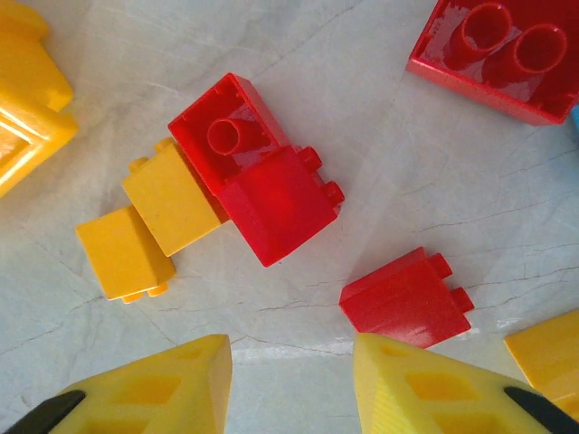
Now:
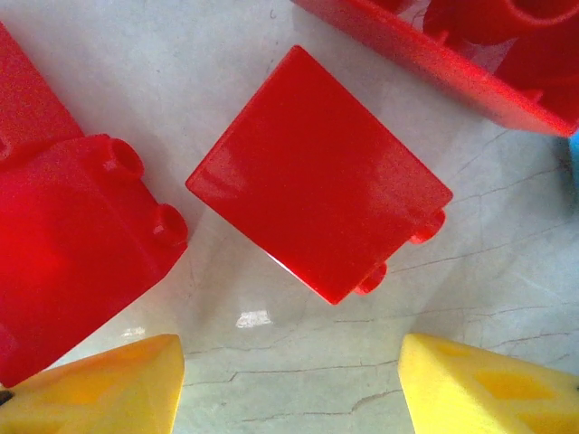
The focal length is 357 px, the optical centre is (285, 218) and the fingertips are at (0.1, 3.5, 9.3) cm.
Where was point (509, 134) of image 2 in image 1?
[541, 130]
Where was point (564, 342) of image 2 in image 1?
out of view
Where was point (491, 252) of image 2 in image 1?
[538, 206]
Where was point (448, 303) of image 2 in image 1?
[511, 242]
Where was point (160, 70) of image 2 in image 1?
[331, 110]
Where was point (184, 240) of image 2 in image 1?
[342, 201]
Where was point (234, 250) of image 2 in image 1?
[368, 210]
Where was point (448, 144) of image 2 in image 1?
[501, 139]
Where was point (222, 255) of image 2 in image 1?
[360, 213]
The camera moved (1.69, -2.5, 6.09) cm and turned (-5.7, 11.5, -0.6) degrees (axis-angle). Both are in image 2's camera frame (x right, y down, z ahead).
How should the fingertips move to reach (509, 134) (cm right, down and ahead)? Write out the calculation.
In image 1: (541, 130)
Lens distortion: small
Without the rotation = (541, 130) rotated by (5.7, -11.5, 0.6) degrees = (451, 106)
Disparity in x = 451 - 509 = -58 px
Pixels from centre = 451 - 285 = 166 px
Depth = (focal length × move right - pixels from centre × move ahead) / disparity = (357 × 1.69 - 166 × 6.09) / (-58) = (603.33 - 1010.94) / (-58) = -407.61 / (-58) = 7.0 cm
Right of the camera = (x - centre x) × depth / focal length = (509 - 285) × 7.0 / 357 = 4.4 cm
Down from the camera = (y - centre y) × depth / focal length = (134 - 218) × 7.0 / 357 = -1.6 cm
From the fingertips = (right, down, depth) - fingertips = (4.4, -1.6, 7.0) - (0.1, 3.5, 9.3) = (4.3, -5.1, -2.3) cm
Would the fingertips close on that exact spot? no
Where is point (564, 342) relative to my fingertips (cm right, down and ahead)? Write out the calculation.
In image 1: out of view, so can't triangulate
Depth by eye ≈ 8.8 cm
Right of the camera = (x - centre x) × depth / focal length = (564 - 285) × 8.8 / 357 = 6.9 cm
Down from the camera = (y - centre y) × depth / focal length = (342 - 218) × 8.8 / 357 = 3.1 cm
From the fingertips = (right, down, depth) - fingertips = (6.9, 3.1, 8.8) - (0.1, 3.5, 9.3) = (6.8, -0.4, -0.5) cm
Would the fingertips close on that exact spot? no
